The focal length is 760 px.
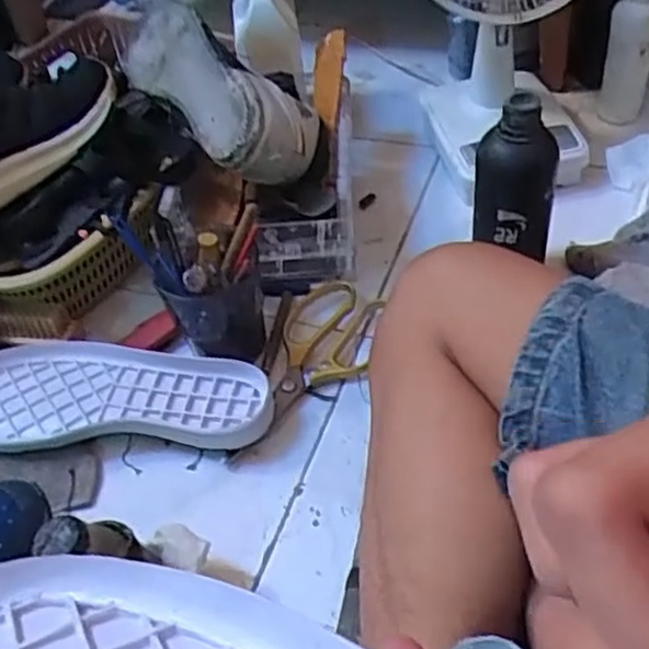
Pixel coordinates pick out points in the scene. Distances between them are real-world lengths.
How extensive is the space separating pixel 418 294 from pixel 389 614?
206 mm

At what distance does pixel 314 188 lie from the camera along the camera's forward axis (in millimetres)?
696

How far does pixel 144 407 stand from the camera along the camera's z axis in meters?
0.620

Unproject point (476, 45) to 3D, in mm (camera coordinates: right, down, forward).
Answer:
(176, -324, 877)

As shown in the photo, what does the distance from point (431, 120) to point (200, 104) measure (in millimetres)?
295

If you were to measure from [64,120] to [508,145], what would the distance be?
38.9cm

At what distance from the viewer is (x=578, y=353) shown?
0.439 m

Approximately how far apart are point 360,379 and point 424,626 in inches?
10.59

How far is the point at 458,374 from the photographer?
18.71 inches

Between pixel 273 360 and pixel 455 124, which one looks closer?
pixel 273 360

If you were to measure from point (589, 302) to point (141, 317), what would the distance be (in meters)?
0.413

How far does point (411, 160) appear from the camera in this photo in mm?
854

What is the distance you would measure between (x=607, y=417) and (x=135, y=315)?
449 millimetres

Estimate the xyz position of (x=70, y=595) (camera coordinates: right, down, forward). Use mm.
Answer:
(-77, 83, 232)

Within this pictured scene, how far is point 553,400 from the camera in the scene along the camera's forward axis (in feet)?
1.430

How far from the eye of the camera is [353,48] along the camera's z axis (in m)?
0.959

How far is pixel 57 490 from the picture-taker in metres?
0.591

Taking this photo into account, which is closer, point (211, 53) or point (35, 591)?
point (35, 591)

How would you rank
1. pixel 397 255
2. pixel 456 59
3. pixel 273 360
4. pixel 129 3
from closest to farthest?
pixel 273 360
pixel 397 255
pixel 456 59
pixel 129 3

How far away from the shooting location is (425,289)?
1.666 ft

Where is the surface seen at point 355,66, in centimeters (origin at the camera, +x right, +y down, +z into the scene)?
(4.0, -33.0, 96.8)

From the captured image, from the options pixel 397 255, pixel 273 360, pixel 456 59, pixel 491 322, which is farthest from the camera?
pixel 456 59

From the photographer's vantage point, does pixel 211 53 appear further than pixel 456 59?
No
